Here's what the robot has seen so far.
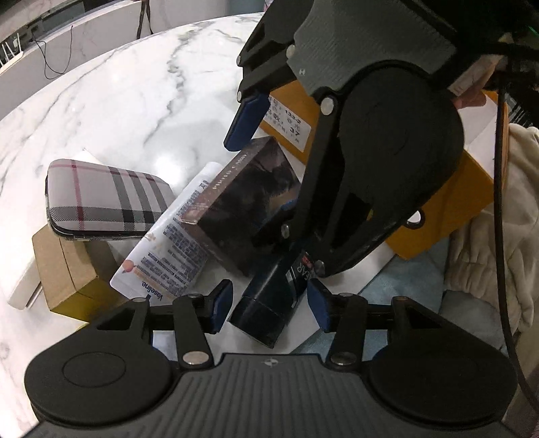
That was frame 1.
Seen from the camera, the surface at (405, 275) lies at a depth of 7.7 inches.
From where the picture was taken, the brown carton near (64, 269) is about 4.3 inches away.
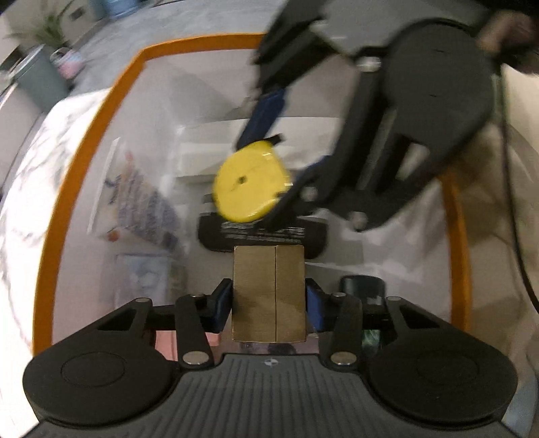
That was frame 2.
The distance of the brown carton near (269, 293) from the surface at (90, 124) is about 6.0 inches.
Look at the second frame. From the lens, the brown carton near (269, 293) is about 5.0 inches away.
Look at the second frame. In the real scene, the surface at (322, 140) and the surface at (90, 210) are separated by 8.3 inches, point to point.
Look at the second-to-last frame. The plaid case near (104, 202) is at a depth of 5.0 inches.
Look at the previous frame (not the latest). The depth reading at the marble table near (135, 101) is 10.2 inches.
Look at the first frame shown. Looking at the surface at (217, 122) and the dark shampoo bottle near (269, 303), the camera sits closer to the dark shampoo bottle near (269, 303).
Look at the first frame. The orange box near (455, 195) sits 4.9 inches from the camera.
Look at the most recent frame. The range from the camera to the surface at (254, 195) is 5.7 inches.
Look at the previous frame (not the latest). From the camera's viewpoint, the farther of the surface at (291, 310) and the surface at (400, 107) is the surface at (291, 310).
